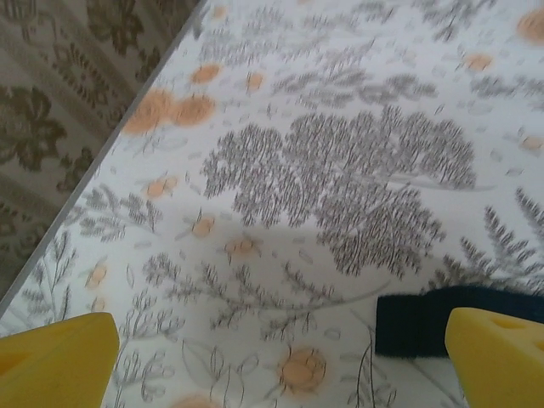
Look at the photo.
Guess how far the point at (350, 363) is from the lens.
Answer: About 141 mm from the camera.
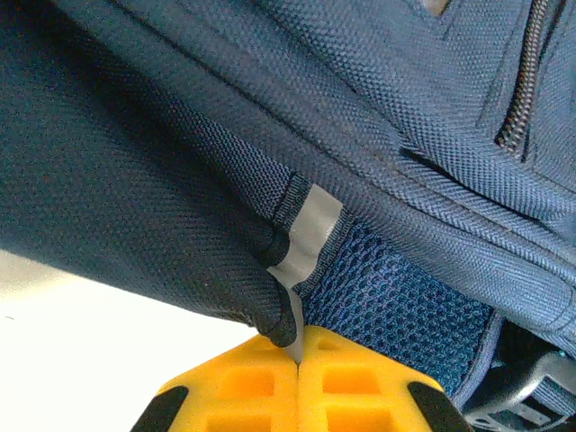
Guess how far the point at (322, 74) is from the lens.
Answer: About 66 mm from the camera.
